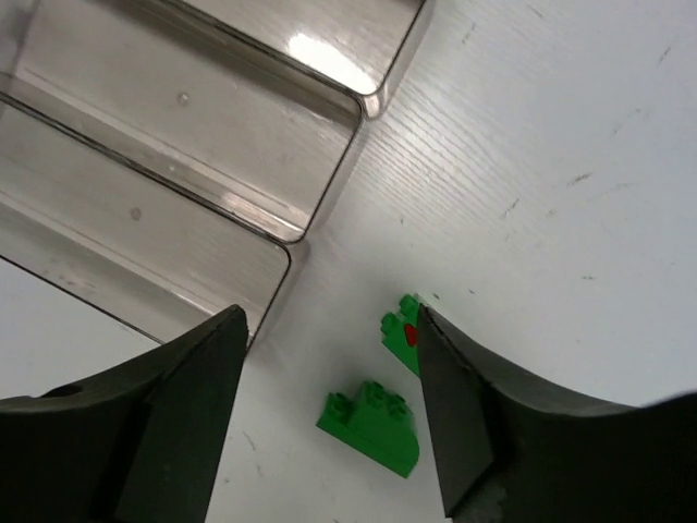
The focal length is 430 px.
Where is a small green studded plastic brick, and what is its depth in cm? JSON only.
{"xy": [374, 424], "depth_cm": 25.0}
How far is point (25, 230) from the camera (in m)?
0.285
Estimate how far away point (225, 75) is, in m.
0.258
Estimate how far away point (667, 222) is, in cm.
24.9
